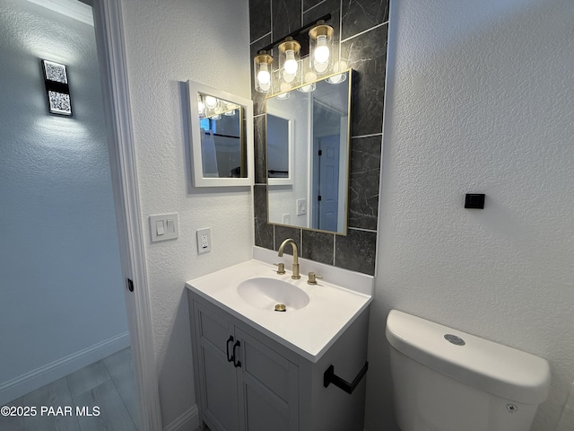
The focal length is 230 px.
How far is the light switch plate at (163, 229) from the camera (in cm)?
107.6
